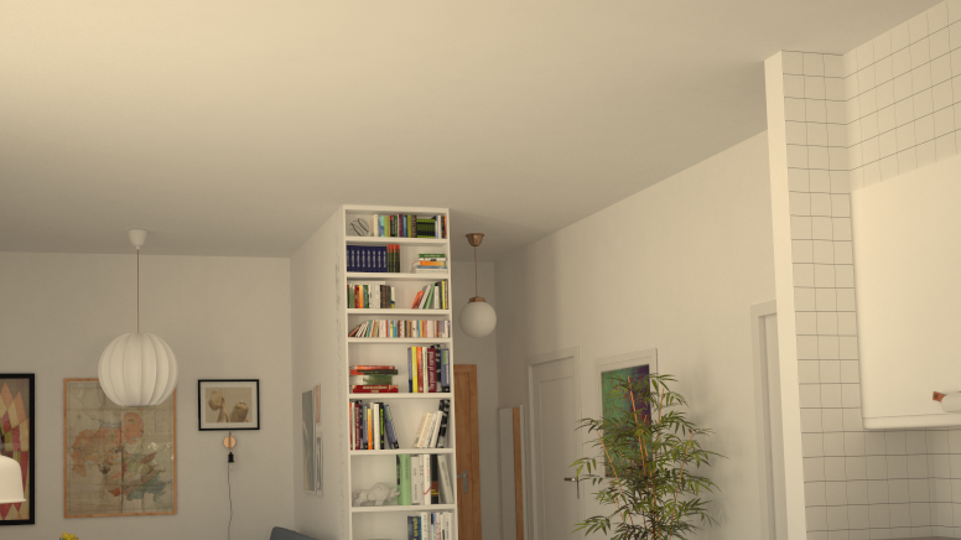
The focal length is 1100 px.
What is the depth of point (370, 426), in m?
7.023
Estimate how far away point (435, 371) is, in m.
7.168
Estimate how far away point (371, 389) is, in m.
7.041
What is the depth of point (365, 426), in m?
7.021
